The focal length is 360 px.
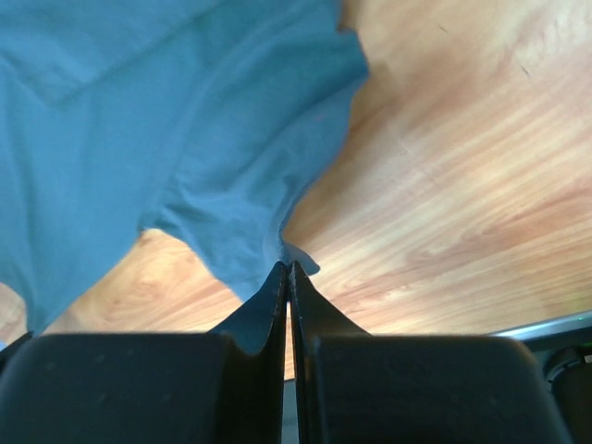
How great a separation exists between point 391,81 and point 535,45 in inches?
2.39

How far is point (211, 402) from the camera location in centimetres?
3.0

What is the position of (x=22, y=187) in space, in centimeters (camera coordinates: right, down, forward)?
(-27.1, -3.3, 35.7)

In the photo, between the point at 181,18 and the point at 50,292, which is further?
the point at 50,292

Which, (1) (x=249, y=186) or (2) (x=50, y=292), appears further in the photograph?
(2) (x=50, y=292)

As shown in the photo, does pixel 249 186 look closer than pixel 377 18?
No

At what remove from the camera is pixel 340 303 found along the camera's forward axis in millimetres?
279

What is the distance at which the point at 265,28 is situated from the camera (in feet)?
0.610

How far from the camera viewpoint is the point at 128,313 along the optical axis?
426 mm

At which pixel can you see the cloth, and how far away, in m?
(140, 121), 0.256 m

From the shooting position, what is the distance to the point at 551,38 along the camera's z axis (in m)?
0.147

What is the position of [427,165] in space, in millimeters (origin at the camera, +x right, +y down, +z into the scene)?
(74, -30, 195)

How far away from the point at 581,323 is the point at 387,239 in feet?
0.407

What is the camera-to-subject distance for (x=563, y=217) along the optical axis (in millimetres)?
183

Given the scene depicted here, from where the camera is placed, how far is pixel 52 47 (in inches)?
9.69

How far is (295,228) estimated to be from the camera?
0.255 meters

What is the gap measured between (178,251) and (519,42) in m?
0.282

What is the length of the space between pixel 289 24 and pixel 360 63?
0.041 meters
